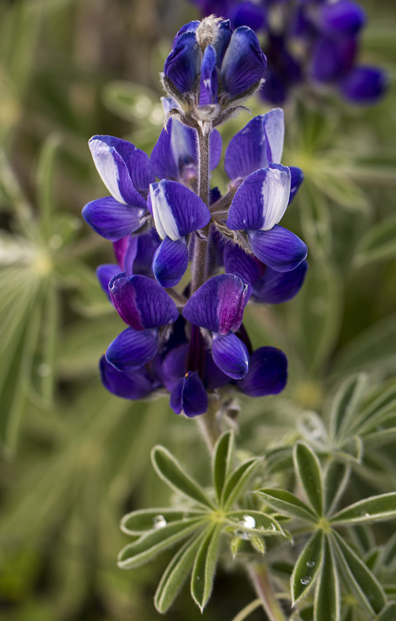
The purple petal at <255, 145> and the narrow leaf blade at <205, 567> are 3 inches apart.
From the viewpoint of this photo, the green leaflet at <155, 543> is 8 inches away.
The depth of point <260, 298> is 8 inches.
